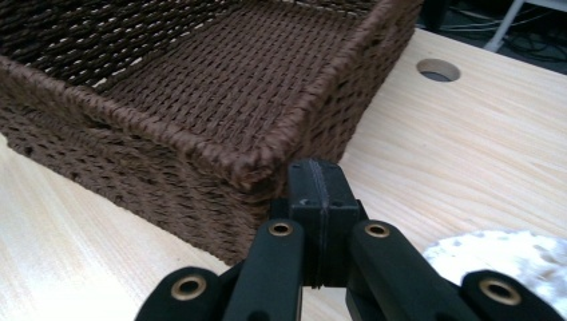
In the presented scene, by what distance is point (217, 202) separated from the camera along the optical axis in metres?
0.134

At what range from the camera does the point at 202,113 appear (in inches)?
11.14

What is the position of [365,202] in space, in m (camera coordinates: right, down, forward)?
(0.063, 0.032, 0.221)

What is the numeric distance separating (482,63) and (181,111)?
1.157ft

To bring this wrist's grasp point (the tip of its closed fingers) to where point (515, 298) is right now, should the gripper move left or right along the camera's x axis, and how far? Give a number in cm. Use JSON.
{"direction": "right", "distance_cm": 3.3}

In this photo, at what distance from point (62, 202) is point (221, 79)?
7.32 inches

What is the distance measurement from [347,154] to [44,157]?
24.4 cm

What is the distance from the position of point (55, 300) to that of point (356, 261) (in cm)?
20.1

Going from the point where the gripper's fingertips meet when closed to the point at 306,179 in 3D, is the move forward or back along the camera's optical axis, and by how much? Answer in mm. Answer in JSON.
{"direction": "back", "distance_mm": 25}

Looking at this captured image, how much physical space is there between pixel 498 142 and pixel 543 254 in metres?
0.109

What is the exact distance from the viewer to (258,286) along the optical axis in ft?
0.175

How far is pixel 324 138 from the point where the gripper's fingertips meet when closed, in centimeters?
6.1

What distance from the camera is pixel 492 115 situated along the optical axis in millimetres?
287

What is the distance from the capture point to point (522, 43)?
1664 millimetres

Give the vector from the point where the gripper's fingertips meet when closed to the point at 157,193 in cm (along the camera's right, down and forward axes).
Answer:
(-8.0, 1.2, 5.2)

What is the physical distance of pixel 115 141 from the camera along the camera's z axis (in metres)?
0.139

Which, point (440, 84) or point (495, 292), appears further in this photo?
point (440, 84)

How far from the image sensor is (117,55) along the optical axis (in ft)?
1.014

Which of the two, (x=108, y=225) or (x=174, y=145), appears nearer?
(x=174, y=145)

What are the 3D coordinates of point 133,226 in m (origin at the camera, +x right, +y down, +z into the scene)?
(-0.108, 0.048, 0.209)

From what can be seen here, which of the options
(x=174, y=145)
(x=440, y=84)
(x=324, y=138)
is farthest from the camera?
(x=440, y=84)

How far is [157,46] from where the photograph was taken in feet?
1.136

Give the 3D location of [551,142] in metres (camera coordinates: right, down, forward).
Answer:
(0.244, -0.016, 0.263)

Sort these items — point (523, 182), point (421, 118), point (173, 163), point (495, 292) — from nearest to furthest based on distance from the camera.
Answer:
point (495, 292) < point (173, 163) < point (523, 182) < point (421, 118)

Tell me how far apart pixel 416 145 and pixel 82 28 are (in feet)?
1.073

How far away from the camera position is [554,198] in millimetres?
224

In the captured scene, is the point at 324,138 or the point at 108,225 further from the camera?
the point at 108,225
